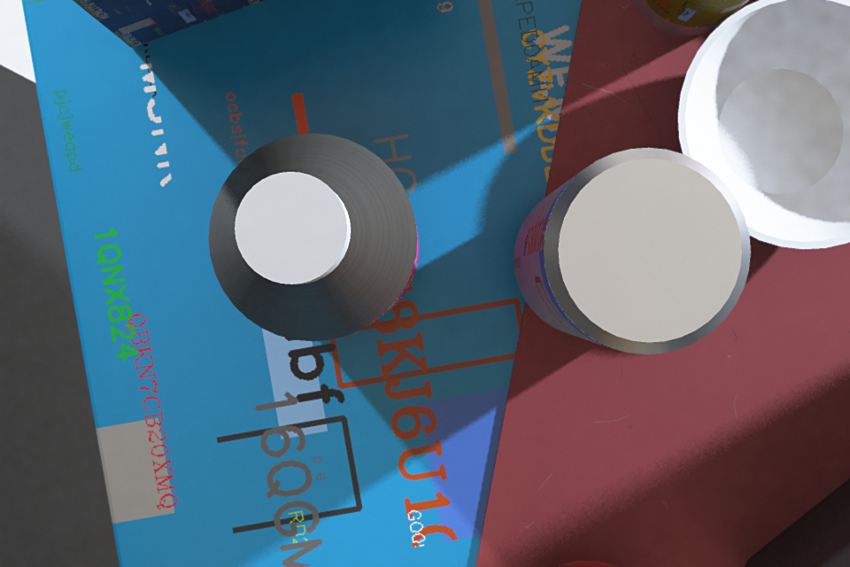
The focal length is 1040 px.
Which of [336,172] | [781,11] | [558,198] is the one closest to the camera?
[336,172]

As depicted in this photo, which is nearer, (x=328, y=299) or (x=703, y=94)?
(x=328, y=299)

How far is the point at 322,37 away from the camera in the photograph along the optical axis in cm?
45.2

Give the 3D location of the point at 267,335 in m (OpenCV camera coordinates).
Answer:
(-0.068, 0.023, 0.452)

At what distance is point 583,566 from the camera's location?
417mm

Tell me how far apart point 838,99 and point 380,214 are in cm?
23.9

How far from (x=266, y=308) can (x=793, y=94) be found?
25.9cm

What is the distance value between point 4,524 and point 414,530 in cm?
54.1

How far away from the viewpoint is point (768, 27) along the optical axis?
1.414 ft

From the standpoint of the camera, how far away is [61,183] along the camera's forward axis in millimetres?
452

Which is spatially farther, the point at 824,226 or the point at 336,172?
the point at 824,226

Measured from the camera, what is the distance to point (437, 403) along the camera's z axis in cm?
45.2

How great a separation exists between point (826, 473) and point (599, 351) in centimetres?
11.1

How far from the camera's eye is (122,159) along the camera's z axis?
0.452 metres

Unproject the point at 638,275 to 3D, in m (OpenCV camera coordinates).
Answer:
(0.067, -0.003, 0.328)

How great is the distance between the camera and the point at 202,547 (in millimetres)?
452

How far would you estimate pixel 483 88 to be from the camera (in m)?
0.452
